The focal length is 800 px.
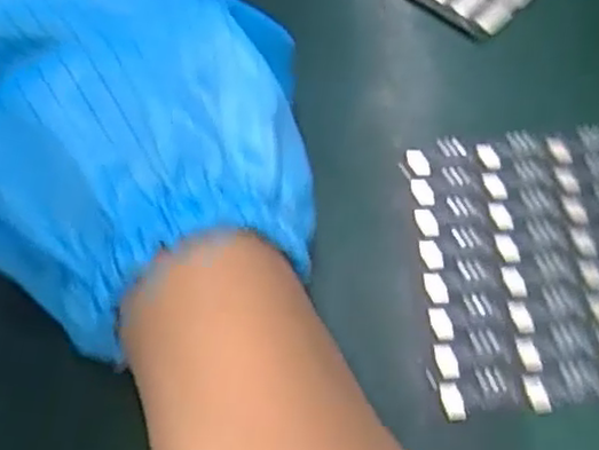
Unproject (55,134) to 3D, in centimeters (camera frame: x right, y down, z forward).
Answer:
(-5.5, -2.0, 18.2)

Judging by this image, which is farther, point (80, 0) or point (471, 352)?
point (471, 352)

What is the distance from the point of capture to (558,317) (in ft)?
0.81

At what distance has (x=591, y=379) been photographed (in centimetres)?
23.7

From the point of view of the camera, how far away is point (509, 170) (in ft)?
0.90

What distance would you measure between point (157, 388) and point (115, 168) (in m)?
0.05

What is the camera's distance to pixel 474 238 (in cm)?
26.4

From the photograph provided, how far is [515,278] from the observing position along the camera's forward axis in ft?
0.83

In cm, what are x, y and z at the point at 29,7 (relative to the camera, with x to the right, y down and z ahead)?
(-7.2, -5.8, 21.3)

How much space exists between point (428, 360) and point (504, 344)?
0.02m

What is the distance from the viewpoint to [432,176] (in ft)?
0.90

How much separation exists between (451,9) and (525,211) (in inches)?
3.63

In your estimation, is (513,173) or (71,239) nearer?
(71,239)

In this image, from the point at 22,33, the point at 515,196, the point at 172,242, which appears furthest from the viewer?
the point at 515,196

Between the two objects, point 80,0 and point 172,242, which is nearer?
point 172,242

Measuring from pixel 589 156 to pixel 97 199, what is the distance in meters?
0.17

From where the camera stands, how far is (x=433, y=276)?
0.26 meters

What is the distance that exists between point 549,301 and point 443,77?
0.10 meters

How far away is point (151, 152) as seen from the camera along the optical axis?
0.18 m

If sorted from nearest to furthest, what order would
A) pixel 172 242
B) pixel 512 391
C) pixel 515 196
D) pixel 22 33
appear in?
1. pixel 172 242
2. pixel 22 33
3. pixel 512 391
4. pixel 515 196

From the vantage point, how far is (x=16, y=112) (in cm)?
18.5

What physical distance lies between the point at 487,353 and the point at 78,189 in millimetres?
132

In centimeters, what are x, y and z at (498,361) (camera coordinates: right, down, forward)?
(6.1, 4.1, 24.4)
